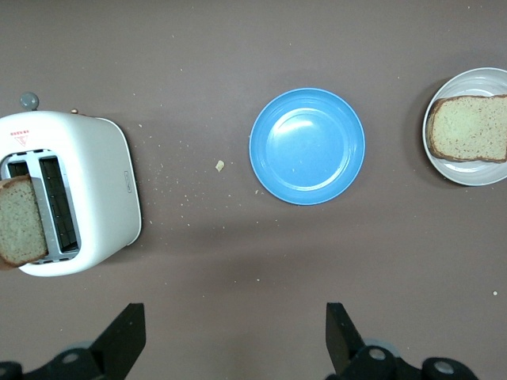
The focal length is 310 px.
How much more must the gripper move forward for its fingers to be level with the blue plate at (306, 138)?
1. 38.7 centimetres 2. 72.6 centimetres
1
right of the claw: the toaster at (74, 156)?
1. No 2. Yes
1
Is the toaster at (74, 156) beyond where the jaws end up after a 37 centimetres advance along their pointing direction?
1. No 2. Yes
1
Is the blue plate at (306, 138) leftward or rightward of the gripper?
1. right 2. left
1
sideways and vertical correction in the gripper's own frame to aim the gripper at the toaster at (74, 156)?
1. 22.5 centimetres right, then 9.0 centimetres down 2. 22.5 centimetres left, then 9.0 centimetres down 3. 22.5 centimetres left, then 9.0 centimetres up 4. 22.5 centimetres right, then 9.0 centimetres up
3
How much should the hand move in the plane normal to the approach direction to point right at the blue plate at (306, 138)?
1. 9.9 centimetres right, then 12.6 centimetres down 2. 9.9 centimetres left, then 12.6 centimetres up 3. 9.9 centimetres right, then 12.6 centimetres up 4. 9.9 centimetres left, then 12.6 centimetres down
3
